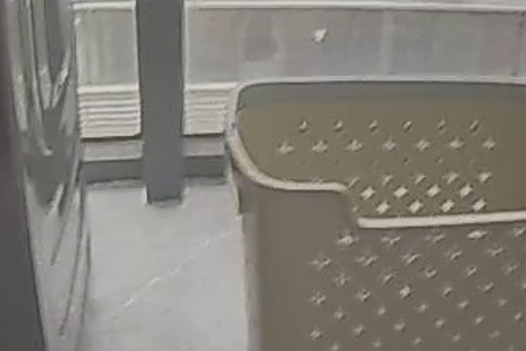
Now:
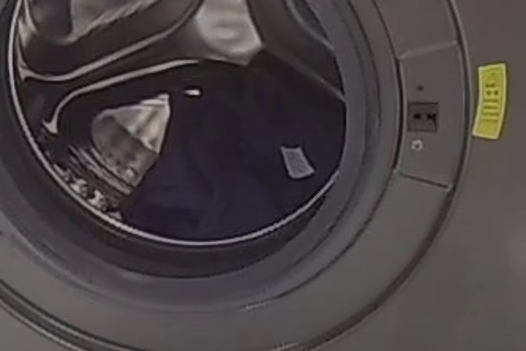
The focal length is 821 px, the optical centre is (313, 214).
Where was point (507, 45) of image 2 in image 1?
out of view
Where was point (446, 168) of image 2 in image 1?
out of view
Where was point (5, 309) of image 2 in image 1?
out of view
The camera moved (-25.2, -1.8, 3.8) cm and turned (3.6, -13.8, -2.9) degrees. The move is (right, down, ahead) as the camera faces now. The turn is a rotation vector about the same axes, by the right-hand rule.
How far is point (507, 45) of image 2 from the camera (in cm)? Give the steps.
Same point in image 1: out of view, so can't triangulate
Depth ≈ 55.2 cm
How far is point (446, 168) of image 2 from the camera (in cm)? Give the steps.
Same point in image 1: out of view, so can't triangulate
Depth ≈ 59.8 cm
